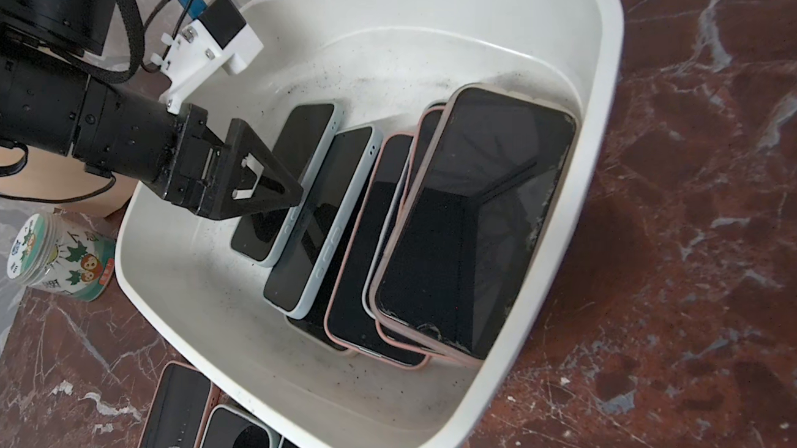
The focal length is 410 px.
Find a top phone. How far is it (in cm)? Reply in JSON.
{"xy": [459, 252], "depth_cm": 24.0}
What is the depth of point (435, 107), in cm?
27.8
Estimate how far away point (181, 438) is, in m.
0.35
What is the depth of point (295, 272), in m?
0.33
